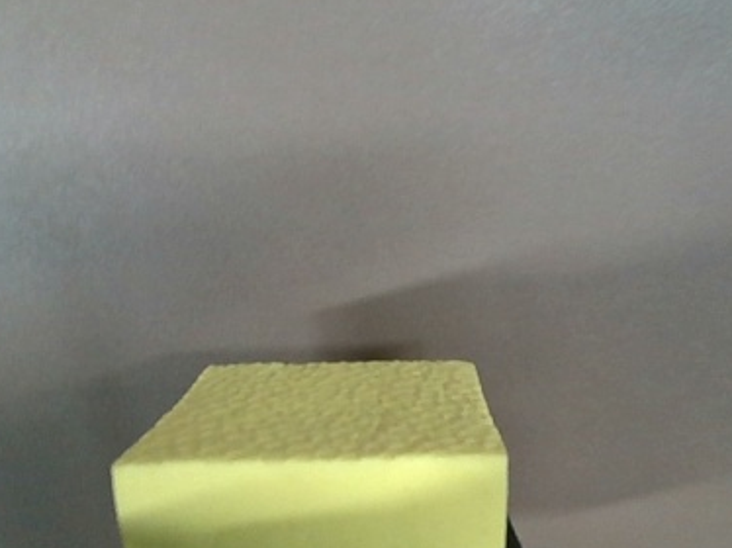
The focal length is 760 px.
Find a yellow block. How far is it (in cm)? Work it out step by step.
Position in the image: (314, 509)
Edge pixels: (120, 529), (503, 529)
Apparent size = 503 - 120 = 383 px
Physical size ≈ 5.6 cm
Distance from the camera = focal length · physical size / apparent size = 760 · 5.6 / 383 = 11.1 cm
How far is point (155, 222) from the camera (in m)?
0.201
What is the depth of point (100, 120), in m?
0.196
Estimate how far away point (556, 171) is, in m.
0.194
